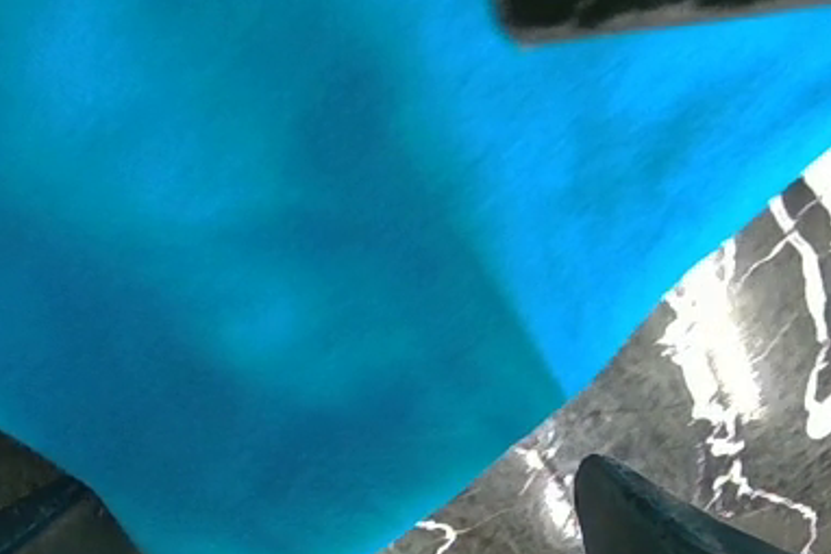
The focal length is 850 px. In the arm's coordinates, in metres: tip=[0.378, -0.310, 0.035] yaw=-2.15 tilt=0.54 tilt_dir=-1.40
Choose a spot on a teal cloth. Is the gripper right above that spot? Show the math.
Teal cloth: at (155, 144)
Spot straight below the gripper: (362, 474)
Error right in the picture ≈ -0.030 m
Error up in the picture ≈ 0.062 m
Picture right, in the arm's axes = (cos(yaw), sin(yaw)) = (cos(-2.15), sin(-2.15)) = (-0.547, -0.837)
Picture up, in the arm's axes = (-sin(yaw), cos(yaw)) = (0.837, -0.547)
Move = error right × picture right + error up × picture up = -0.030 × (-0.547, -0.837) + 0.062 × (0.837, -0.547) = (0.068, -0.009) m
Target = tip + move = (0.378, -0.310) + (0.068, -0.009) = (0.446, -0.319) m
Length of the move = √(0.068² + (-0.009)²) = 0.069 m
Lined up (within 0.02 m)? 0.069 ≥ 0.02, so no
